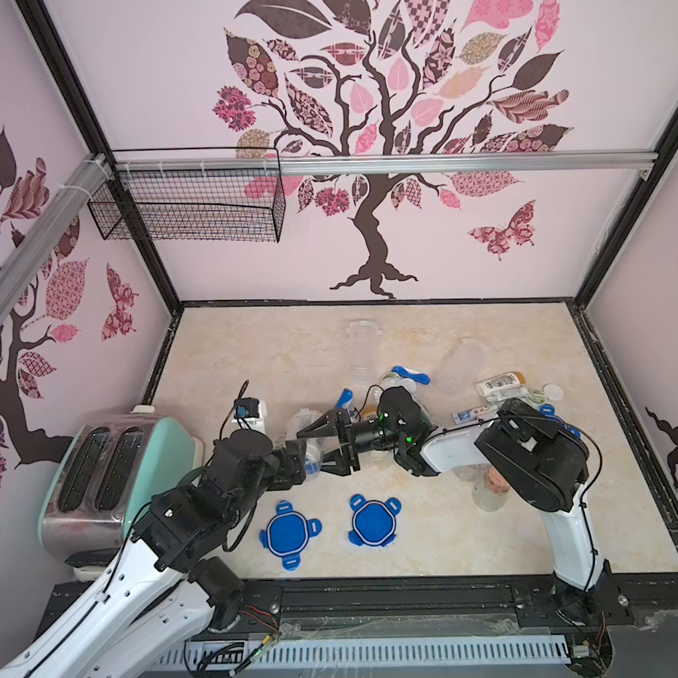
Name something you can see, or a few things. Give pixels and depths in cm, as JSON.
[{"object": "black base rail frame", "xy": [611, 622], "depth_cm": 74.0}, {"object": "white slotted cable duct", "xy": [286, 649], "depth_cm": 71.7}, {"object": "black wire basket", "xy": [235, 204], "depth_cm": 81.8}]
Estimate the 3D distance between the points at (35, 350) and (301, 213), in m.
0.63
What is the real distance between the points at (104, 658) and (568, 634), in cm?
69.8
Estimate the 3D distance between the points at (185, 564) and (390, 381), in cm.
61.9
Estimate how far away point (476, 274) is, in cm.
122.6
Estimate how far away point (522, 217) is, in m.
1.10
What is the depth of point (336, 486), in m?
0.91
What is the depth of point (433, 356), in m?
1.13
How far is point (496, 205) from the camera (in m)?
1.07
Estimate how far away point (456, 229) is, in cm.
112.0
